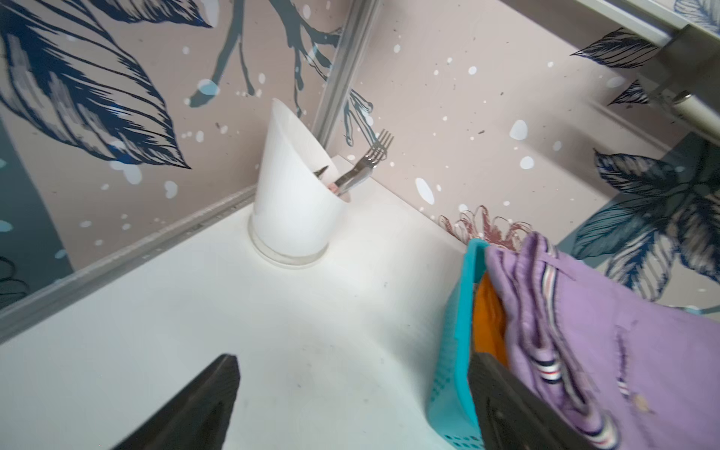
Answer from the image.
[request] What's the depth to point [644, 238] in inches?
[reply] Estimated at 18.2 inches.
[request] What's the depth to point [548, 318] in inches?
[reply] Estimated at 10.2 inches.
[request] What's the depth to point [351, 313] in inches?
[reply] Estimated at 13.1 inches.
